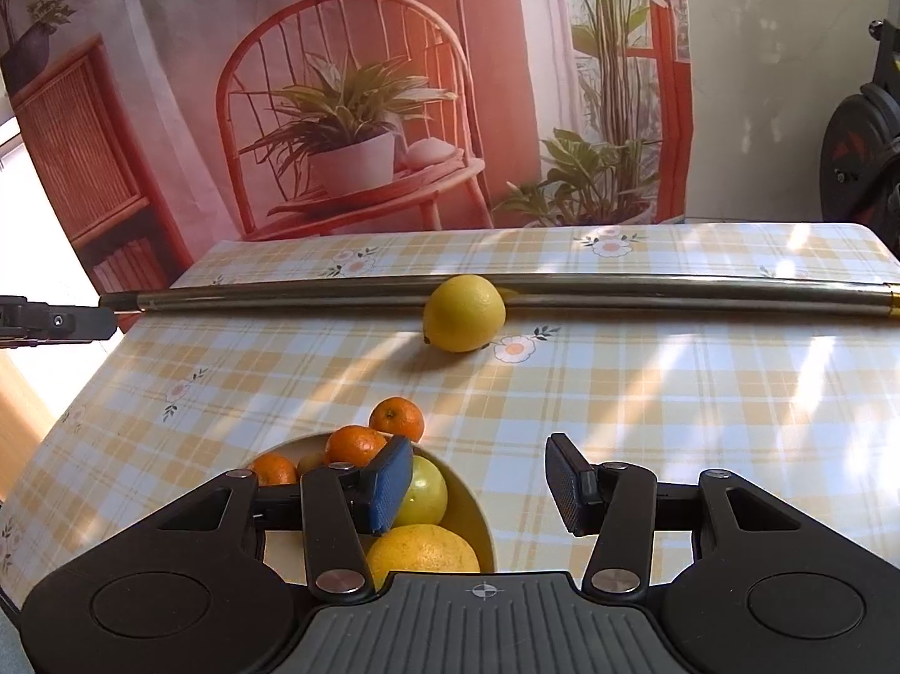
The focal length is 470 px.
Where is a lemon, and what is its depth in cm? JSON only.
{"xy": [463, 313], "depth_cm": 32.7}
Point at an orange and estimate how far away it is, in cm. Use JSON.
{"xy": [394, 415], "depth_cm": 28.4}
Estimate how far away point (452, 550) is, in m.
0.187
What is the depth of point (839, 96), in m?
0.935
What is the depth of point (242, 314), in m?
0.459
